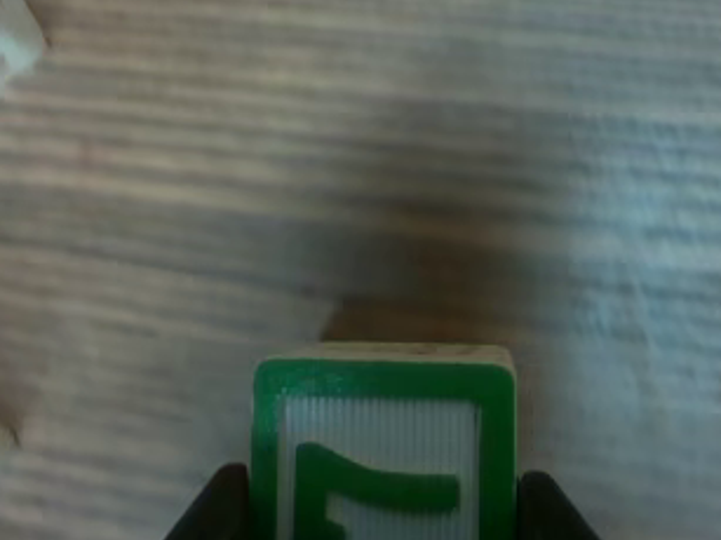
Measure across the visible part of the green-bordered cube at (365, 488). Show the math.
Real size ≈ 2.7 cm
Endpoints: (252, 488), (513, 488)
Size in the image = 513 − 252 = 261 px
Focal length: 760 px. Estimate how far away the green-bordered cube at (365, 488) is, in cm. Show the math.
Depth = focal length × real size ÷ size in the image = 760 × 2.7 ÷ 261 = 7.9 cm
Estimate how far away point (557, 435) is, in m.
0.112
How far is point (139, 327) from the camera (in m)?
0.119
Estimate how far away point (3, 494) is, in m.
0.119
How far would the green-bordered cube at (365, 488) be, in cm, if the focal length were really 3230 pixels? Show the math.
Depth = focal length × real size ÷ size in the image = 3230 × 2.7 ÷ 261 = 33.4 cm
